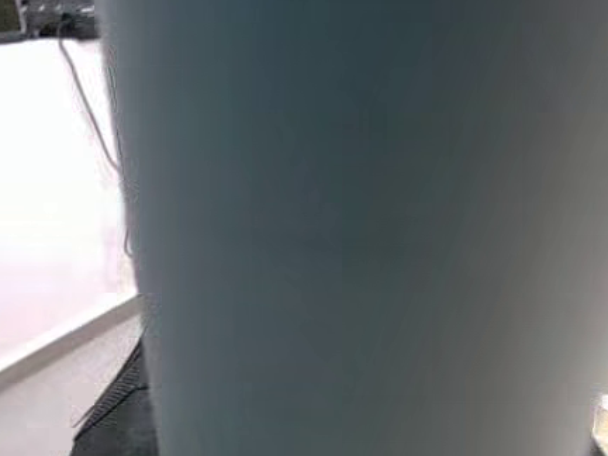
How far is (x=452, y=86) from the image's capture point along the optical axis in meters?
0.044

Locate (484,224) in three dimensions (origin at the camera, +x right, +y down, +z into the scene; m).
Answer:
(0.014, 0.000, 0.047)

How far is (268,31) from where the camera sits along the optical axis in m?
0.043

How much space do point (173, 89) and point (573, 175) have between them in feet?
0.108

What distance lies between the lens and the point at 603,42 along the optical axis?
1.75 inches

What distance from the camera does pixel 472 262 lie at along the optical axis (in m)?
0.048

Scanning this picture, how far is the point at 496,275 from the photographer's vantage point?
0.048 m

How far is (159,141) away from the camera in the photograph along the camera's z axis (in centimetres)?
4.9

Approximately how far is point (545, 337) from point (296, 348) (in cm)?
2.2

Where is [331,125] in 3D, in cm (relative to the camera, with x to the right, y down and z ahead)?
(0.2, -0.8, 4.4)

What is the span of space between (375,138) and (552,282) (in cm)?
2.0

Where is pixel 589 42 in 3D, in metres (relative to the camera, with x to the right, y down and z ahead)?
(0.021, -0.013, 0.044)

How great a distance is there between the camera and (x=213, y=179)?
0.048 meters

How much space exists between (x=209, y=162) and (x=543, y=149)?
26mm

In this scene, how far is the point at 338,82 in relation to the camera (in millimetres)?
43

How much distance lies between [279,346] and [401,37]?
2.8 cm

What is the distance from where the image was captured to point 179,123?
1.87 inches
